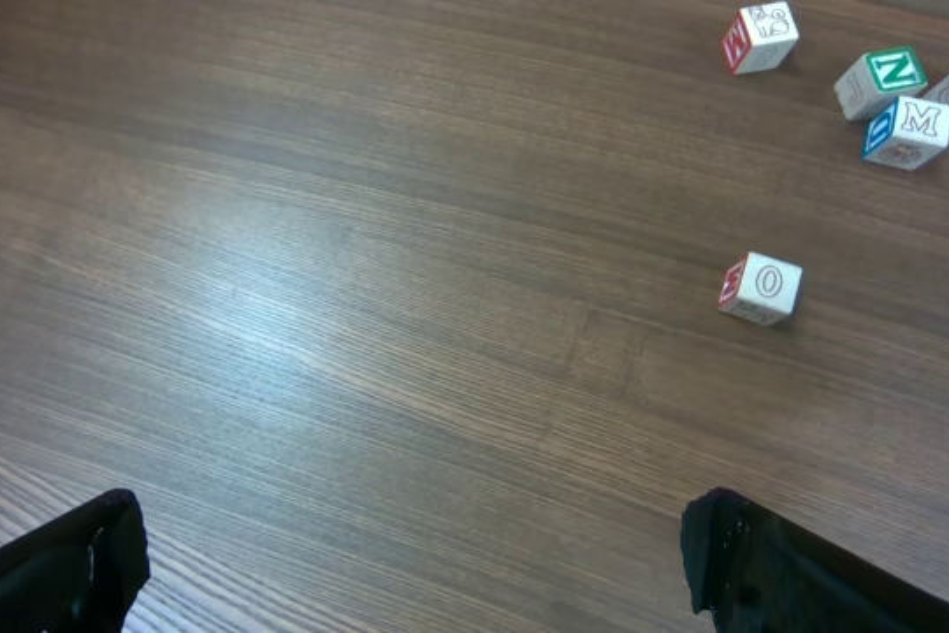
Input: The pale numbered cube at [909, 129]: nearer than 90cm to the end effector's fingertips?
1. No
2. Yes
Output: 2
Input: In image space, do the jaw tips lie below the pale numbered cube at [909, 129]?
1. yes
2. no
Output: 1
